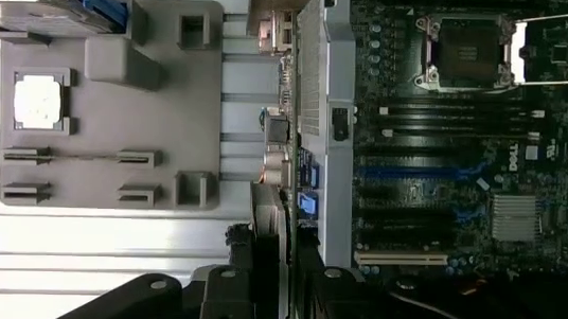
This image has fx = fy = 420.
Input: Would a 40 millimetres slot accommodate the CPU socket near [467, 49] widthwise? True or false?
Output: False
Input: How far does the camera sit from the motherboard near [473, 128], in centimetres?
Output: 40.1 centimetres
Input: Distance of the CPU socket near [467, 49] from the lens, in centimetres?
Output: 39.8 centimetres
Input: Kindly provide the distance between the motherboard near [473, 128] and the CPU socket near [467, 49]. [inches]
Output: 3.0 inches
